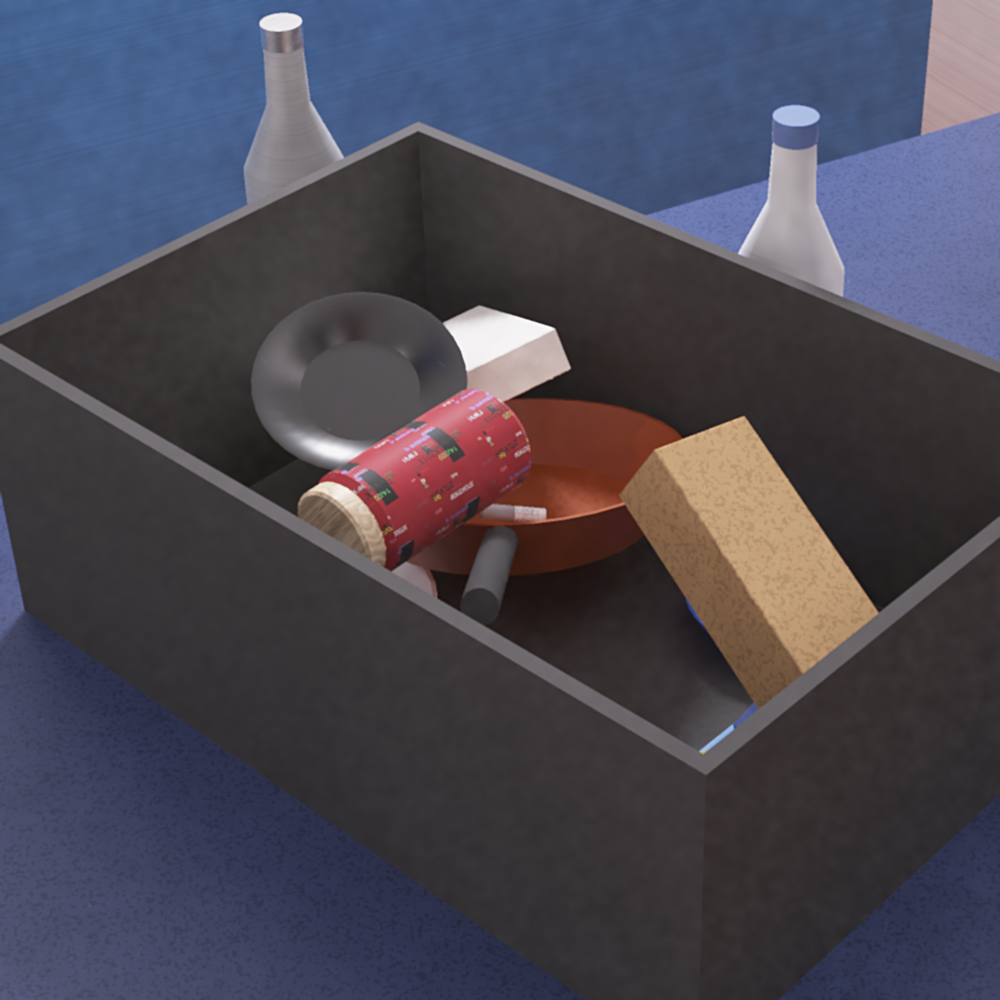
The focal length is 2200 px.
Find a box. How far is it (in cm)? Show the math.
Pixel: (747, 555)
Edge pixels: (684, 594), (808, 510)
Size in the image = √((808 − 684)² + (594 − 510)²) = 150 px
Physical size ≈ 8.8 cm
Distance from the camera = focal length × physical size ÷ size in the image = 2200 × 8.8 ÷ 150 = 129.1 cm
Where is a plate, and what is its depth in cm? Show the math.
Pixel: (352, 374)
Edge pixels: (262, 422), (434, 316)
Size in the image = √((434 − 262)² + (422 − 316)²) = 202 px
Physical size ≈ 13.8 cm
Distance from the camera = focal length × physical size ÷ size in the image = 2200 × 13.8 ÷ 202 = 150.3 cm
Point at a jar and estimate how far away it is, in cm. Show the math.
Pixel: (422, 479)
Edge pixels: (387, 437), (450, 531)
Size in the image = √((450 − 387)² + (531 − 437)²) = 113 px
Physical size ≈ 6.9 cm
Distance from the camera = focal length × physical size ÷ size in the image = 2200 × 6.9 ÷ 113 = 134.3 cm
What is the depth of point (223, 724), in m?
1.388
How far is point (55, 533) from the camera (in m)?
1.434
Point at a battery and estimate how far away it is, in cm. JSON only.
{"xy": [513, 513], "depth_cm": 146.8}
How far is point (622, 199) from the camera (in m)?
2.196
